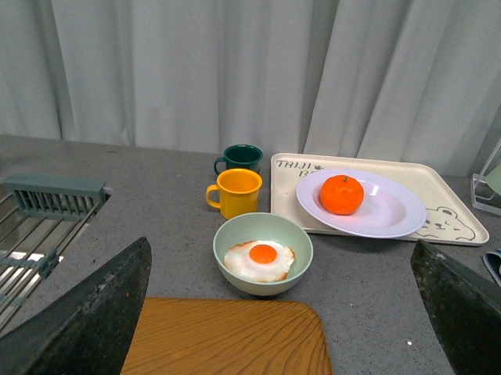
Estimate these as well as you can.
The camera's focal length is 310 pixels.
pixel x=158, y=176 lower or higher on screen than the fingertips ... Higher
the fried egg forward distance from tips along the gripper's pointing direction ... 25.0 cm
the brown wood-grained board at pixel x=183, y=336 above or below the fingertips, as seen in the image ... Below
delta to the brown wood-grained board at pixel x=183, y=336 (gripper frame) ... Left by 8.5 cm; down by 25.0 cm; forward by 14.4 cm
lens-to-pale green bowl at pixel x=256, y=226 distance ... 47.7 cm
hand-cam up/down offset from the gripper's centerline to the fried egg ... Down by 23.5 cm
